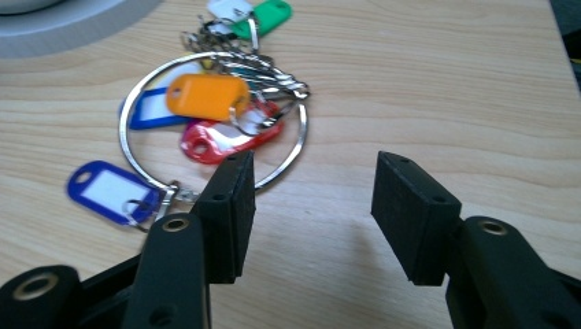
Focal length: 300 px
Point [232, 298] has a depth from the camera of 10.9 centimetres.
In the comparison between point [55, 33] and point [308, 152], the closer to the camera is point [308, 152].
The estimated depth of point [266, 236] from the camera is 12.1 centimetres.
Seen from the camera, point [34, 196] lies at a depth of 13.4 centimetres.
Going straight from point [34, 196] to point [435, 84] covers 20.5 centimetres.
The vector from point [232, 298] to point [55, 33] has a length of 19.1 centimetres.
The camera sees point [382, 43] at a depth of 18.2 centimetres.
